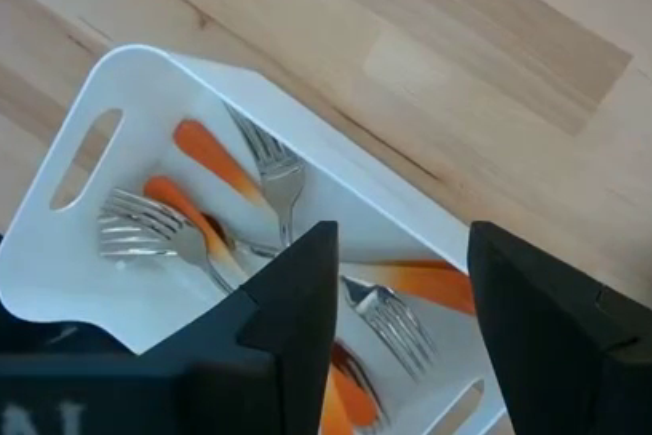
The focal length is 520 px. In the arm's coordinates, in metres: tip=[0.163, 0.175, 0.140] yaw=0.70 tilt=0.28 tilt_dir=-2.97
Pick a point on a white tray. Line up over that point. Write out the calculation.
White tray: pixel (61, 283)
Going straight down, the gripper lands at: (464, 135)
Gap right in the picture ≈ -0.181 m
Gap up in the picture ≈ -0.067 m
Picture right, in the arm's axes = (cos(yaw), sin(yaw)) = (cos(0.70), sin(0.70)) = (0.765, 0.644)
Picture up, in the arm's axes = (-sin(yaw), cos(yaw)) = (-0.644, 0.765)
Move = gap right · picture right + gap up · picture up = -0.181 · (0.765, 0.644) + (-0.067) · (-0.644, 0.765) = (-0.095, -0.168) m
Target = tip + move = (0.163, 0.175) + (-0.095, -0.168) = (0.068, 0.007) m
Length of the move = √((-0.095)² + (-0.168)²) = 0.193 m
Lined up before moving (within 0.02 m)? 0.193 ≥ 0.02, so no
